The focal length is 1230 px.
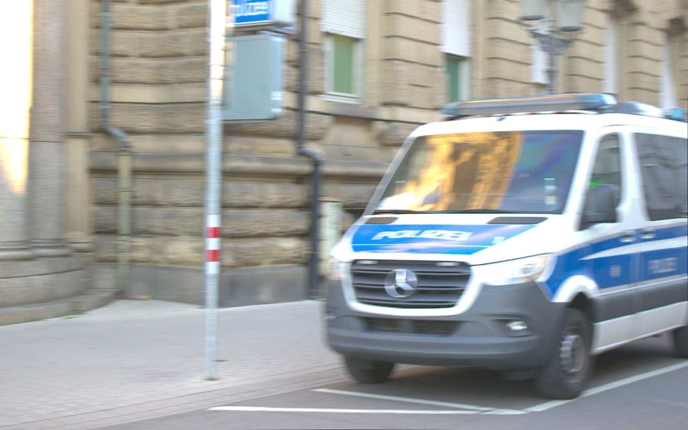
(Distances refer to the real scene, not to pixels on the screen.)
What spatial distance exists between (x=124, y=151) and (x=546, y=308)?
9.17 m

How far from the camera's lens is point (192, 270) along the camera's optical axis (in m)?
16.3

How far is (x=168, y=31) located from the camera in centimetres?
1672

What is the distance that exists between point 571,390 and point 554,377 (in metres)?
0.17

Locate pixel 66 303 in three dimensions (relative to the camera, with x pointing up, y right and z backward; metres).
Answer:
(-1.10, -3.28, -14.61)

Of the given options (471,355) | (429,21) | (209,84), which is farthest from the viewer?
(429,21)

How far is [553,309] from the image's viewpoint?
890cm

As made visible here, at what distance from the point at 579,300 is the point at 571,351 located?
1.26ft

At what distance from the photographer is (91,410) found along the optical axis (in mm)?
8968

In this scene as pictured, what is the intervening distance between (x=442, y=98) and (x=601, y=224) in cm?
1127

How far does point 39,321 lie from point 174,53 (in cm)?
470

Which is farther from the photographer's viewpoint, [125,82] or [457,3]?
[457,3]

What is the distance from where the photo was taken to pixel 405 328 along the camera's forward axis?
30.1 feet

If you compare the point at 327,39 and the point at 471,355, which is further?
the point at 327,39

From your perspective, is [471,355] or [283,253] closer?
[471,355]

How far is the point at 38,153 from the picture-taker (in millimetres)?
14509

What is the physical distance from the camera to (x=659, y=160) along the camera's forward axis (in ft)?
41.8

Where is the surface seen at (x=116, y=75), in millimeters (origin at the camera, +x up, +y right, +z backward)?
(1808, -3012, -16458)

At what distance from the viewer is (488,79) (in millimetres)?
22647

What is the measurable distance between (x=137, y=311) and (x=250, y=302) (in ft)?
5.38

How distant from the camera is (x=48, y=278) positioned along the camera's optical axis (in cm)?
1420

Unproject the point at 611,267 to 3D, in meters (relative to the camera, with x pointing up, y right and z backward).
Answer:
(-0.45, 2.14, -9.74)

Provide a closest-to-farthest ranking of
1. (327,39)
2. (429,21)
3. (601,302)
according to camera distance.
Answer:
(601,302)
(327,39)
(429,21)
